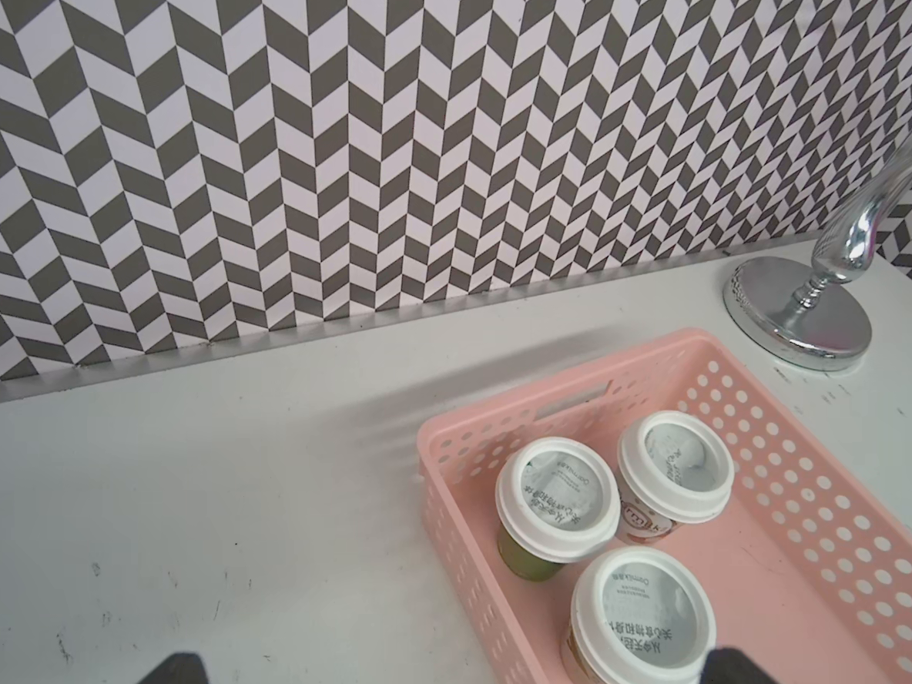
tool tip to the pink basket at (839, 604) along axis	18.5 cm.
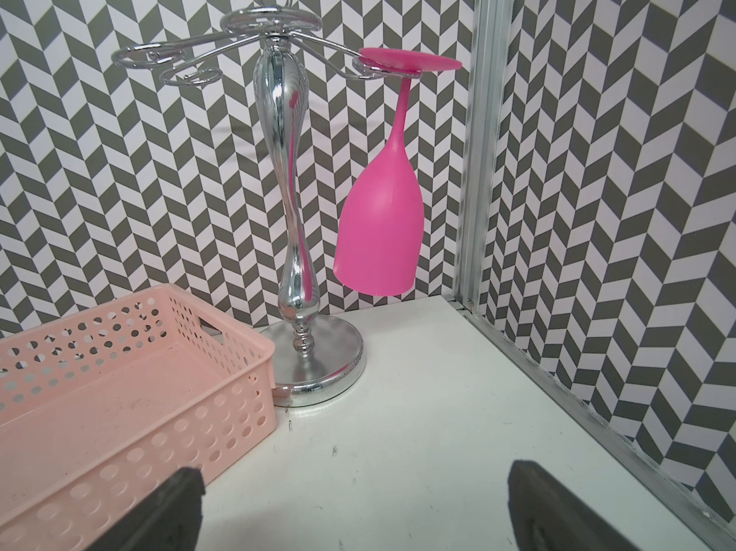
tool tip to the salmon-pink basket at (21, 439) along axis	15.3 cm.
